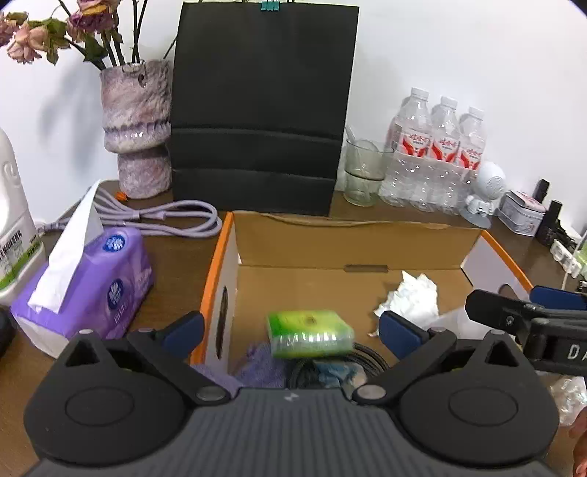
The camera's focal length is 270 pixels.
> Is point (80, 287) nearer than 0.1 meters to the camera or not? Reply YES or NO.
NO
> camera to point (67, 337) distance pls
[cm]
Estimated at 13.7 centimeters.
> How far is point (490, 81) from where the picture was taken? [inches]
It's 14.5 inches away.
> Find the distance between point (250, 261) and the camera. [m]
It's roughly 0.314 meters from the lens.
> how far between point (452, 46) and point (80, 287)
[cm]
They're about 63.7 centimeters apart.
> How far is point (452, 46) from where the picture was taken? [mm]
Looks like 343 millimeters.
